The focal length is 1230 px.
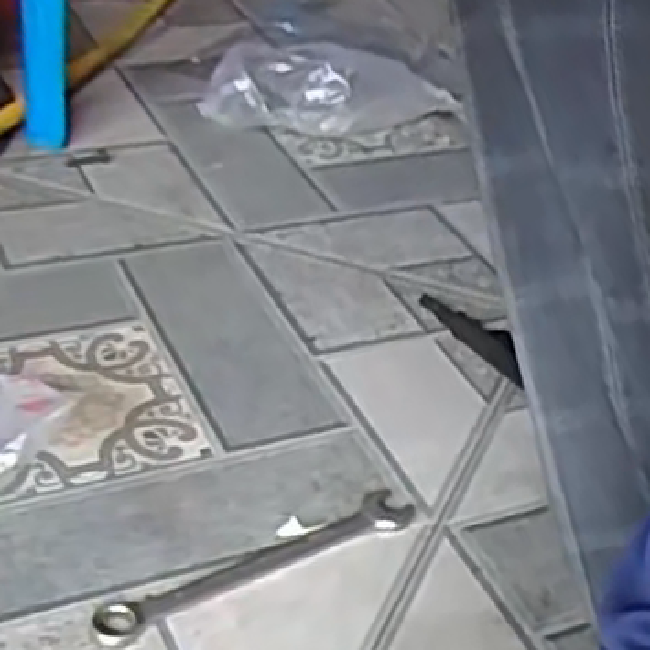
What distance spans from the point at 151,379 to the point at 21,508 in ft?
0.47

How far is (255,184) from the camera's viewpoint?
1041 mm

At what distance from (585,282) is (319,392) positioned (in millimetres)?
370

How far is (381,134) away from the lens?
1.12m

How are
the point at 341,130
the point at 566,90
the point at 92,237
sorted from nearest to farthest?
the point at 566,90 < the point at 92,237 < the point at 341,130

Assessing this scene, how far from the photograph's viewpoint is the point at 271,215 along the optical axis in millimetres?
980

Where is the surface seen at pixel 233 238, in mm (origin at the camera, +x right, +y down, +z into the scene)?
(-69, -65, 962)

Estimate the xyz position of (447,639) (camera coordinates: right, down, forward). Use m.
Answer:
(0.064, 0.164, 0.623)

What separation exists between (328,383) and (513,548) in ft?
0.61

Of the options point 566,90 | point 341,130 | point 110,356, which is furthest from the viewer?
point 341,130

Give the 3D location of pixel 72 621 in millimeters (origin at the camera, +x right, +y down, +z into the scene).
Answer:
(-129, 152, 625)

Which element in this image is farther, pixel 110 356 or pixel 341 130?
pixel 341 130

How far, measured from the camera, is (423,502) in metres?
0.71

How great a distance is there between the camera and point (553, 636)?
2.064 ft

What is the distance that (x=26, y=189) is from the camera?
1033mm

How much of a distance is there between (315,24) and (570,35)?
0.94m

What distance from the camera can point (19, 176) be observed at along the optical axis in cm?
104.8

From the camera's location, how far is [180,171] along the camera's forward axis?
1.06m

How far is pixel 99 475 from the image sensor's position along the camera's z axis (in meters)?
0.73

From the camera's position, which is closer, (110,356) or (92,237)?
(110,356)

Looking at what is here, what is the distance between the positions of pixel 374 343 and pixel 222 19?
2.157 ft

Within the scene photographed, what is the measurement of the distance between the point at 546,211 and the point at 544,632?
0.28 meters

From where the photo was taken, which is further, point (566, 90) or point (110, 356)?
point (110, 356)
